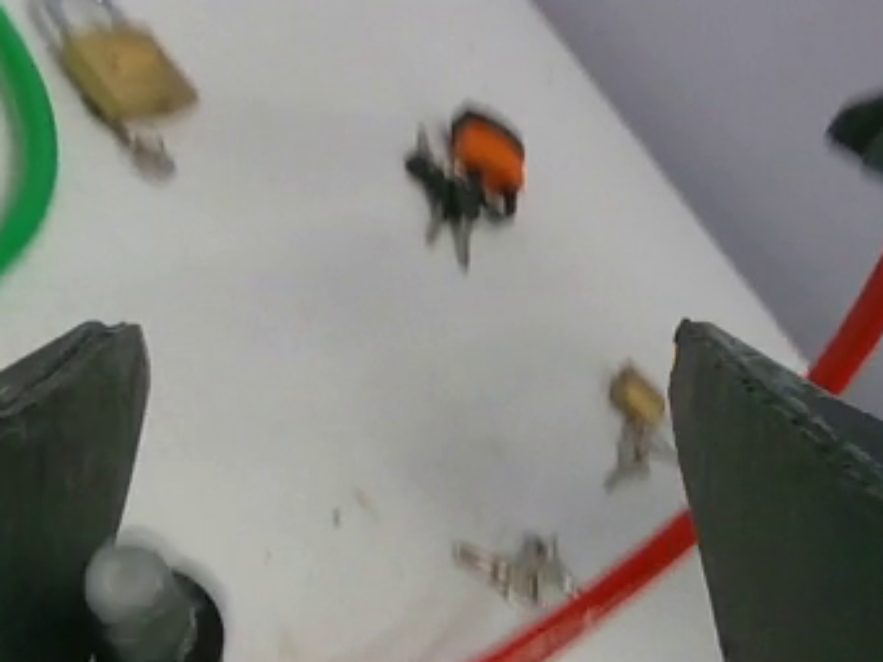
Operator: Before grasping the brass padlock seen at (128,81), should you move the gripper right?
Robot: no
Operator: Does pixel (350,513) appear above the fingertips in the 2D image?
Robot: no
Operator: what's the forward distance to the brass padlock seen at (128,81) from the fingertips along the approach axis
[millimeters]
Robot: roughly 218 mm
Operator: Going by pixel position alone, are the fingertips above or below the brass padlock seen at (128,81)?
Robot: below
